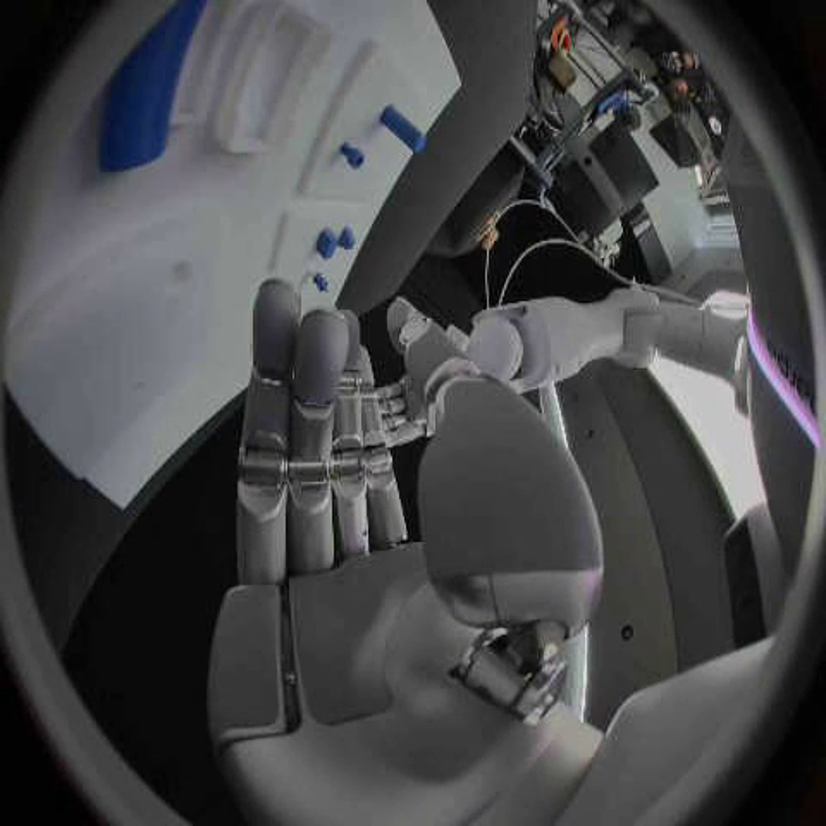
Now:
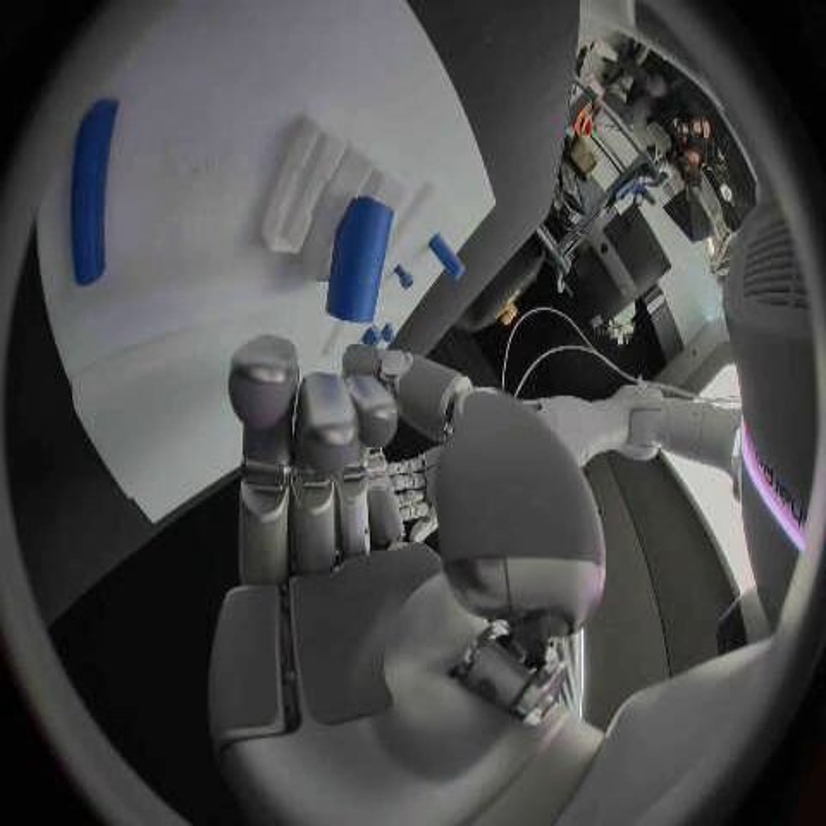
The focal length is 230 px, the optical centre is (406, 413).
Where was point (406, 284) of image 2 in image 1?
[357, 165]
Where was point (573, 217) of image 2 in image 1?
[553, 133]
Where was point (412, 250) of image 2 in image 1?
[359, 124]
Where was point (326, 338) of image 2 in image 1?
[270, 246]
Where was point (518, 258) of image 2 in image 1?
[494, 174]
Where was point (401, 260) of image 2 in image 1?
[347, 136]
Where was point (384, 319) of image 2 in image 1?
[340, 220]
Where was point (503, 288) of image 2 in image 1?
[481, 208]
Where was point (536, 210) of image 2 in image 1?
[511, 107]
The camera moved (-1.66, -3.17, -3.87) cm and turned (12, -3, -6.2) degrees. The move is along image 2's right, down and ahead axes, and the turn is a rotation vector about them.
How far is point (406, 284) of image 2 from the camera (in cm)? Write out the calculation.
Match in image 1: (357, 165)
Lens distortion: too large to triangulate
Estimated depth ≈ 21.0 cm
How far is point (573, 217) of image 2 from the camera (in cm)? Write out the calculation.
Match in image 1: (553, 133)
Lens distortion: too large to triangulate
Estimated depth ≈ 112.5 cm
